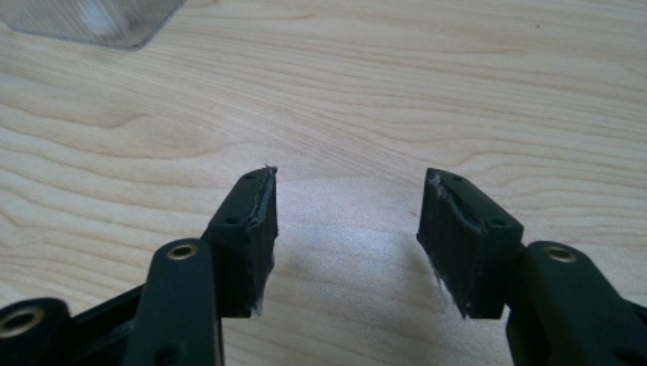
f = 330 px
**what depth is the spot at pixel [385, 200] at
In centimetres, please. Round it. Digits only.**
13

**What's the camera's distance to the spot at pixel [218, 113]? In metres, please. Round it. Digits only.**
0.16

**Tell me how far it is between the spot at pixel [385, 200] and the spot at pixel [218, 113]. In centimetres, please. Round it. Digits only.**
9

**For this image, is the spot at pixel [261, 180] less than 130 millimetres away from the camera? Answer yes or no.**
yes

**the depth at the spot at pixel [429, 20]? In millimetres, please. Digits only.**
182

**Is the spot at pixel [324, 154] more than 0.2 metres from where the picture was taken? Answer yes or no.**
no

